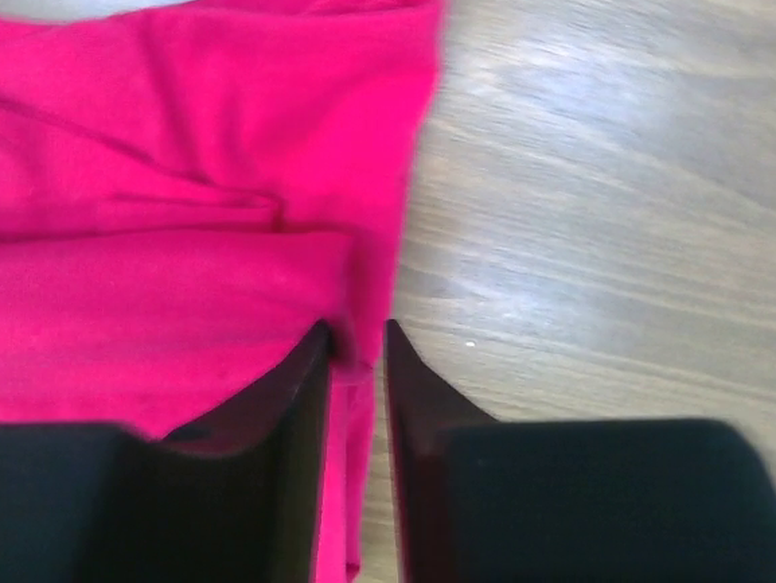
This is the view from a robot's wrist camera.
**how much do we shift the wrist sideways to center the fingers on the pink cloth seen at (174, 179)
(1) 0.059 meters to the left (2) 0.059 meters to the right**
(1)

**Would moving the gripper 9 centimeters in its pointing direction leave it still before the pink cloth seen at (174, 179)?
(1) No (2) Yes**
(1)

